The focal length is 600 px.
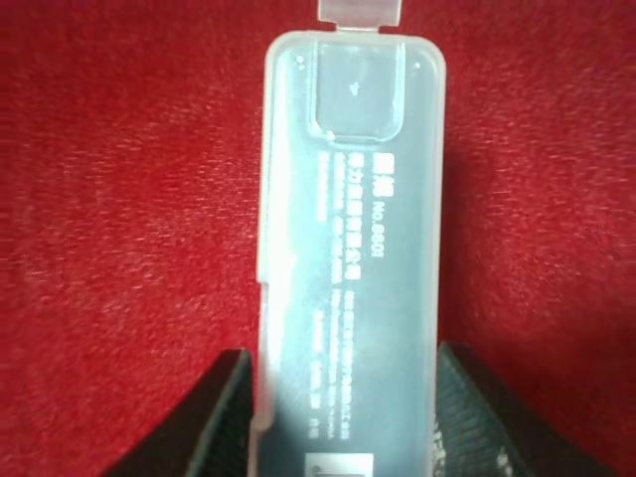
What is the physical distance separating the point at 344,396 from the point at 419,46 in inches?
2.80

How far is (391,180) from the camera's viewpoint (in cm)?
12.1

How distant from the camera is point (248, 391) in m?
0.11

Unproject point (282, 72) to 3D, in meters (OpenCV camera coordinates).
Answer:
(-0.008, -0.033, 0.120)

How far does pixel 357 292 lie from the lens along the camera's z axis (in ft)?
0.39

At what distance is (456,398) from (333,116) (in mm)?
58

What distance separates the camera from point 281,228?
0.394 ft

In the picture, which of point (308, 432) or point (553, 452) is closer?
point (553, 452)

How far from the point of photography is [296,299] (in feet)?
0.39

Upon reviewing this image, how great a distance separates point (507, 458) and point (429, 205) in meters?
0.05

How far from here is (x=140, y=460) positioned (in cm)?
8.3

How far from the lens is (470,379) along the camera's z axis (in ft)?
0.34

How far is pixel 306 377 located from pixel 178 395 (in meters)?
0.04

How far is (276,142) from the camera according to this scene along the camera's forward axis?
0.396ft

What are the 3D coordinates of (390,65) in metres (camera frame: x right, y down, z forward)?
(0.013, -0.035, 0.121)

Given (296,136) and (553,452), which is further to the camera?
(296,136)
